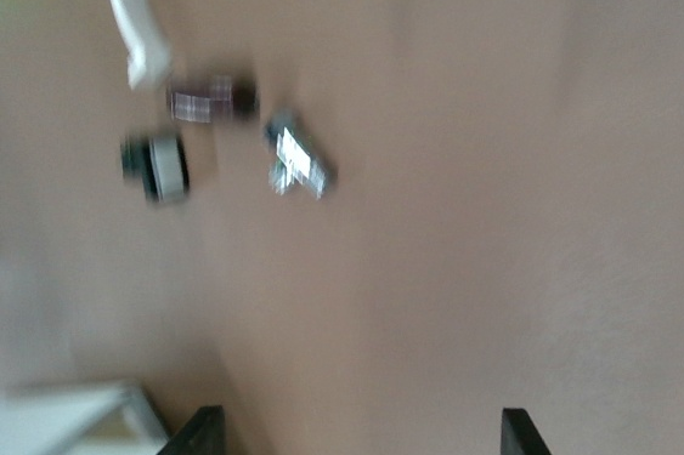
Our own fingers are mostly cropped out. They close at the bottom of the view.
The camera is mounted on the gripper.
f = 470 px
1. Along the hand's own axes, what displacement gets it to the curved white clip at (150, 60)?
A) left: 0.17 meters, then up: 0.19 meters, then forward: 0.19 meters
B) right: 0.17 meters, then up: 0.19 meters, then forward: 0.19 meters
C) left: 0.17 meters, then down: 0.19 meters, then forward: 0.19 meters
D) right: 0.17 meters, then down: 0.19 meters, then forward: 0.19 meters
A
